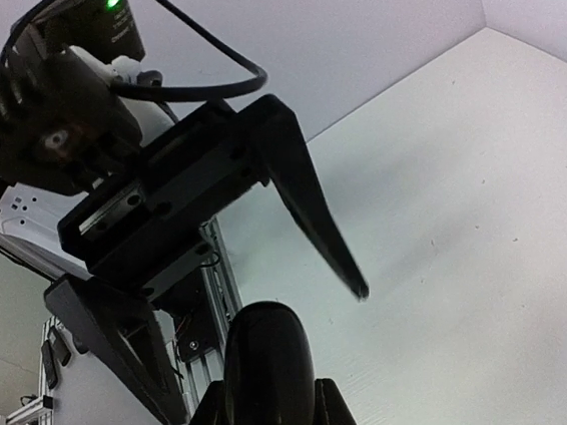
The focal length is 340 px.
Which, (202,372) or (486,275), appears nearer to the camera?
(486,275)

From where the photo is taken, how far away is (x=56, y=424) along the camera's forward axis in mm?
537

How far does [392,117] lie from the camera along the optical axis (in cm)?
57.2

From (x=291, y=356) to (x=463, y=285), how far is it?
1.164 feet

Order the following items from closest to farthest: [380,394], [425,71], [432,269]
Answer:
[380,394], [432,269], [425,71]

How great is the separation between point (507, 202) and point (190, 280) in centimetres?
47.3

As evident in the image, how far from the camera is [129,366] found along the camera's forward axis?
0.390ft

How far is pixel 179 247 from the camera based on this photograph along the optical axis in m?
0.17

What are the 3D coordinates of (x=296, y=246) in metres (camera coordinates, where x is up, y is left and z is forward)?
(-0.050, -0.019, 0.517)

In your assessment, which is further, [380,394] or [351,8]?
[351,8]

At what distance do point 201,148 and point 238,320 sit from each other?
0.08 metres

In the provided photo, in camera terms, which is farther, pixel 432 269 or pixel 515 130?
pixel 515 130

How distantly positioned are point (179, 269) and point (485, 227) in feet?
1.22

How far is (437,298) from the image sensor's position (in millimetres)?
367

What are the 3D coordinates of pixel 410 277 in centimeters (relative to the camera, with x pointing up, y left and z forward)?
(-7.9, -15.6, 40.0)

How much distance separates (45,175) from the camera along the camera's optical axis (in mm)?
84

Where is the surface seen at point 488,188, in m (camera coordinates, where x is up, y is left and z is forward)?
(0.033, -0.275, 0.407)

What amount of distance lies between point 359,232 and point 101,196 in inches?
15.20

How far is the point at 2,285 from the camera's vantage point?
40.51 inches

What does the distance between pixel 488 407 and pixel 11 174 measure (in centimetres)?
40.0

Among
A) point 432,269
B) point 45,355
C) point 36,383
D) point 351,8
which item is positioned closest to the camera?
point 432,269

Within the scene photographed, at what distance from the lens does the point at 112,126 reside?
8.9 centimetres

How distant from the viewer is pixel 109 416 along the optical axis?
488 mm
